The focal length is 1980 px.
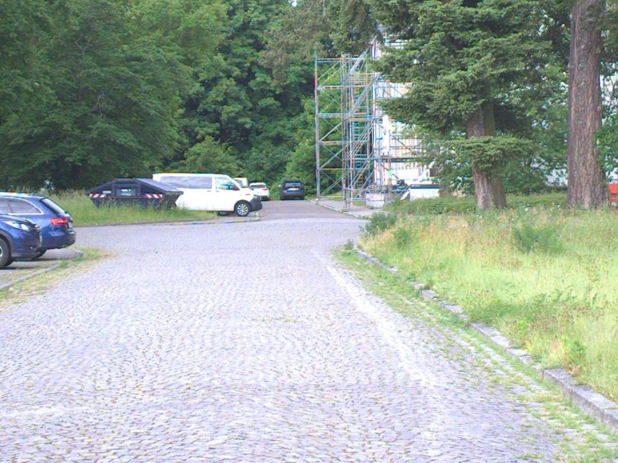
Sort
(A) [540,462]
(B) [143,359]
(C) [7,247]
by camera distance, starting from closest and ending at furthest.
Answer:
(A) [540,462], (B) [143,359], (C) [7,247]

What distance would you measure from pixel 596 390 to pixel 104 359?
502 cm

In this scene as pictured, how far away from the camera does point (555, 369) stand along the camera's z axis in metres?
15.6

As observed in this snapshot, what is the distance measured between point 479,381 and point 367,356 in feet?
6.35

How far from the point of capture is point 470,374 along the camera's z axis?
16.1 m

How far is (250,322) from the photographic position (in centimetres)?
2175

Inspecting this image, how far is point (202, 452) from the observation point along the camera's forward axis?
11.4m

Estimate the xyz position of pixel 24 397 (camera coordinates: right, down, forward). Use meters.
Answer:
(-2.08, 1.21, 14.51)

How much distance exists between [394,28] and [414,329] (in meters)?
31.0

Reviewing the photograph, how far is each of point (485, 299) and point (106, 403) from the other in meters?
9.61

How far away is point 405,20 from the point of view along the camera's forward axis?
4910 cm

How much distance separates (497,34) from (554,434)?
121ft

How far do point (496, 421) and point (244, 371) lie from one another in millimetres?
3169

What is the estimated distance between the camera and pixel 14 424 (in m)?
13.1

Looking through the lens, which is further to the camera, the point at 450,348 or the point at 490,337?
the point at 490,337

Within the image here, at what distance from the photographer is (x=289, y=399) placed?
14218mm

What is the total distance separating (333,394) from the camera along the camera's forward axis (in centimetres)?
1437

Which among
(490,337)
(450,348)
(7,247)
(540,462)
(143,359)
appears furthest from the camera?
(7,247)

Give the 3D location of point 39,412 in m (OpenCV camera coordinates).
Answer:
(-1.86, 1.24, 13.73)

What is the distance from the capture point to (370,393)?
14.6m

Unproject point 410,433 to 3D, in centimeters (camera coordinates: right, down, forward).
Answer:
(63, 123, 1221)

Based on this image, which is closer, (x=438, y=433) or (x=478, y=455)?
(x=478, y=455)

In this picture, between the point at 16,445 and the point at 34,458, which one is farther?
the point at 16,445
